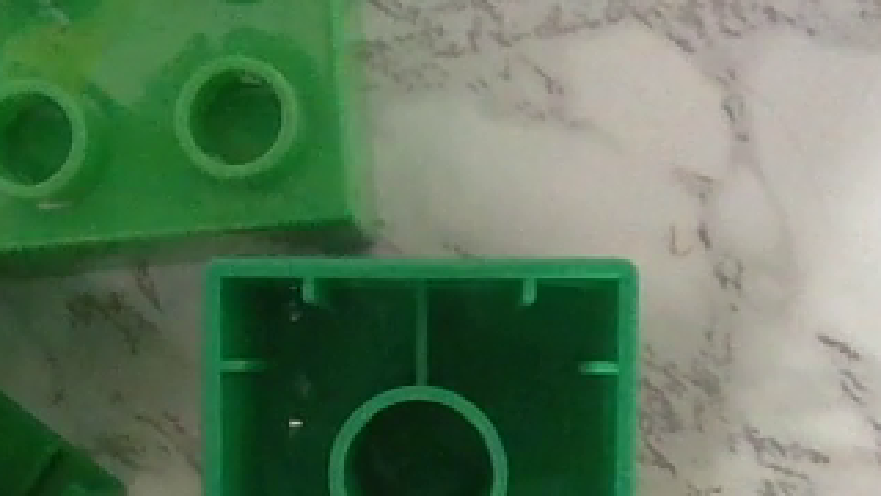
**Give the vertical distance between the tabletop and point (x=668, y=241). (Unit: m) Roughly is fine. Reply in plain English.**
Its height is 0.00 metres.

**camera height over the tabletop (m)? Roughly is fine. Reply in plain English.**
The camera is at 0.10 metres.

